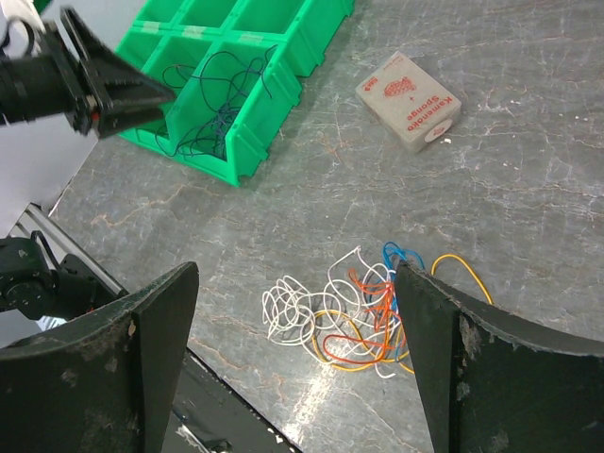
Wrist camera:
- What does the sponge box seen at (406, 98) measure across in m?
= 0.070
